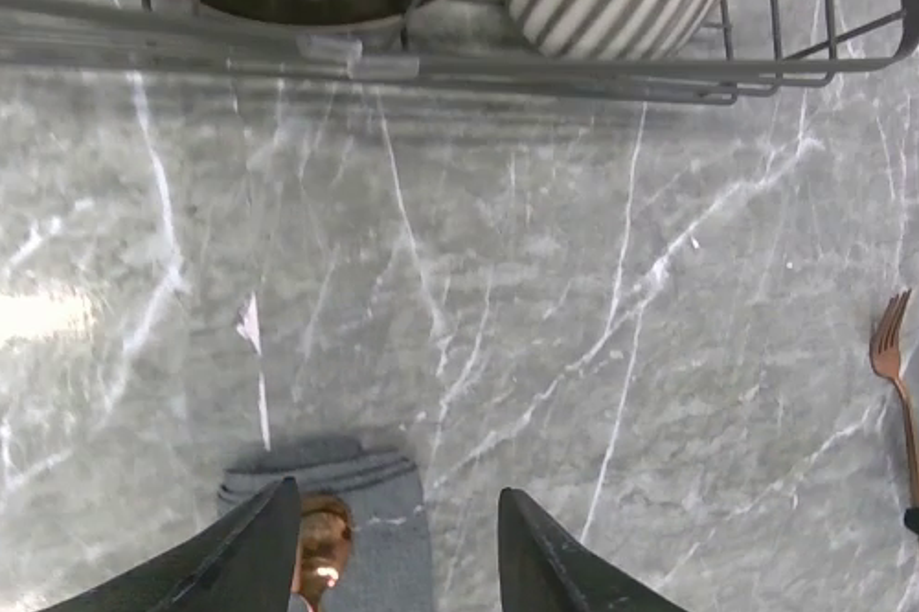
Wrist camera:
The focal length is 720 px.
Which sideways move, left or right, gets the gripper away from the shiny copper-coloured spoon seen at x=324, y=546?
Right.
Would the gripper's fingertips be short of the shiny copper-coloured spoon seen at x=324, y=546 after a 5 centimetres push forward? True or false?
True.
